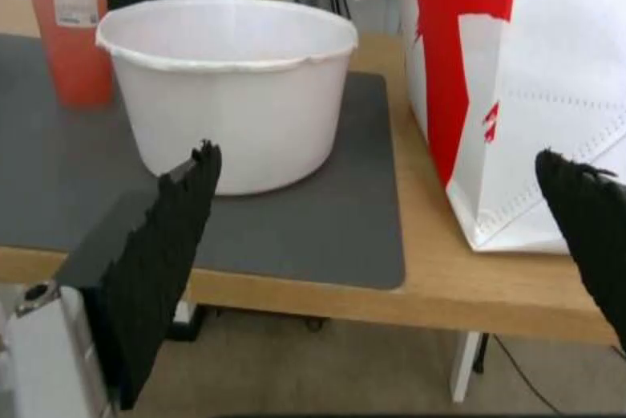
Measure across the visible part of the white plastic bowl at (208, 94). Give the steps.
Real size ≈ 18.3 cm
Edges: (121, 90), (340, 101)
Apparent size = √((340 − 121)² + (101 − 90)²) = 219 px
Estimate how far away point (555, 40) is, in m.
0.262
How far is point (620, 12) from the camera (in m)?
0.255
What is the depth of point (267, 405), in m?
1.092
